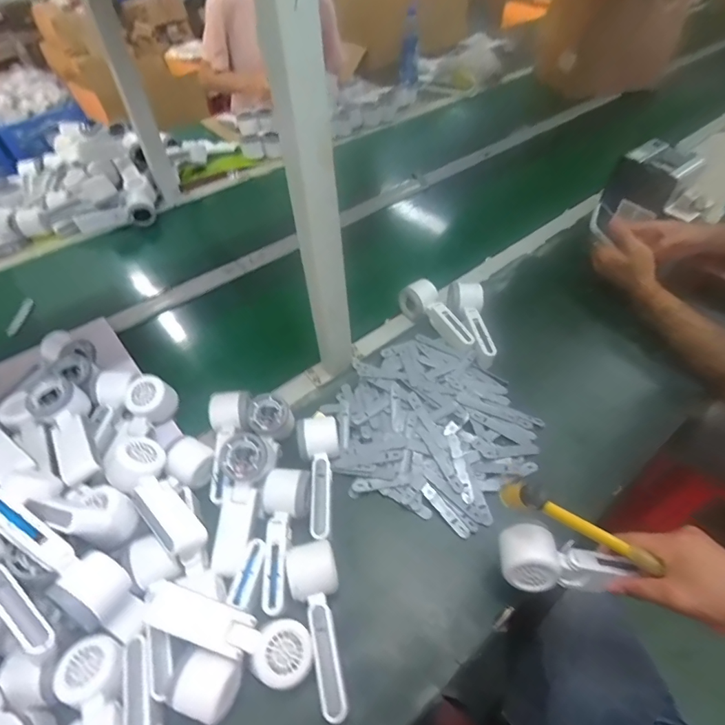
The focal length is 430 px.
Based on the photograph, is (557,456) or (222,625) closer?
(222,625)

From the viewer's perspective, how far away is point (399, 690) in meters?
0.442

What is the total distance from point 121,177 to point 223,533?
93.0cm

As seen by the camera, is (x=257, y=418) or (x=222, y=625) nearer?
(x=222, y=625)

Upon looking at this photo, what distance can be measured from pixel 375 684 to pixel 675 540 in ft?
1.112

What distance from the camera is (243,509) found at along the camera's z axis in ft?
1.721

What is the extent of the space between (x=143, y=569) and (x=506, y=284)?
751mm

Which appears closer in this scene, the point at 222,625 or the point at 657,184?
the point at 222,625

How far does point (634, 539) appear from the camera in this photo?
0.424 meters

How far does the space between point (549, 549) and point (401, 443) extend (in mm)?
229

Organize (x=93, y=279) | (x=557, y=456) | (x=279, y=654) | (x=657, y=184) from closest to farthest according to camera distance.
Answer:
(x=279, y=654)
(x=557, y=456)
(x=657, y=184)
(x=93, y=279)

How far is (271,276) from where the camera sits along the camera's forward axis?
87.7cm

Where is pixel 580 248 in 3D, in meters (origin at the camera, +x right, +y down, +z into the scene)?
(0.539, -0.282, 1.072)

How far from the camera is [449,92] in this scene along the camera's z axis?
1610 millimetres

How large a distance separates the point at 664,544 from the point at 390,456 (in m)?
0.317

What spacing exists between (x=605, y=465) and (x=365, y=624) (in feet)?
1.332

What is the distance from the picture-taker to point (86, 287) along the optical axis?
101.5cm

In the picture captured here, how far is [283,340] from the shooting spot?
95.8 cm

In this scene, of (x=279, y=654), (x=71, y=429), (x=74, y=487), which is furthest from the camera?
(x=71, y=429)

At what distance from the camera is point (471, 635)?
466 mm

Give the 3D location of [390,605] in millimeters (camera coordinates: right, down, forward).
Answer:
(33, 286, 499)

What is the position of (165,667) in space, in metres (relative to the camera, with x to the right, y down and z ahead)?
(-0.200, 0.310, 0.433)

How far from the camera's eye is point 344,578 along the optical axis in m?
0.514
